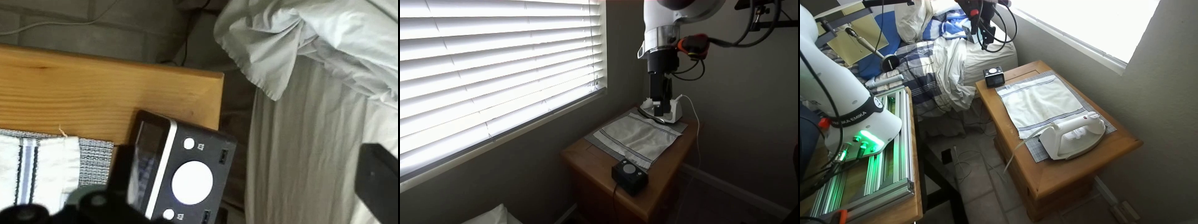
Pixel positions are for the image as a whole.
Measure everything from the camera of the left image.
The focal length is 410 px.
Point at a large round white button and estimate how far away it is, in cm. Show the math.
Pixel: (192, 183)
Edges: (176, 198), (208, 166)
Size in pixels = √((208 - 176)² + (198 - 166)²) = 45 px
Real size ≈ 3.9 cm
Distance from the camera = focal length · real size / size in pixels = 410 · 3.9 / 45 = 35.5 cm
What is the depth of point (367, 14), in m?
0.516
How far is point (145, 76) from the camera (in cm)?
41.1
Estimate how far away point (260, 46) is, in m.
0.646
